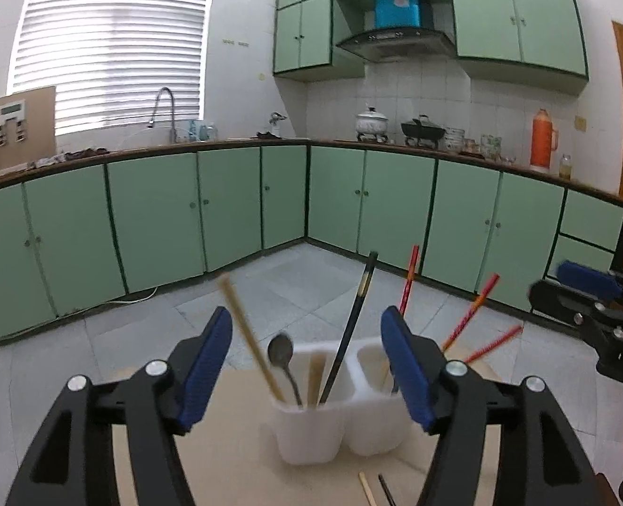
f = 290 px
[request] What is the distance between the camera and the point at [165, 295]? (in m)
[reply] 1.445
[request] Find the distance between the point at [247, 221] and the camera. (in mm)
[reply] 1786
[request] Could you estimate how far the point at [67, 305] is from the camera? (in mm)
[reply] 1049
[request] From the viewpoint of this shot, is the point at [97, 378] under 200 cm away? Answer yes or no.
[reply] yes
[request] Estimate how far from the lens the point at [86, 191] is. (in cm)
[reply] 101.1
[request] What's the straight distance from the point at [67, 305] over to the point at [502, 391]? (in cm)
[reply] 162.3
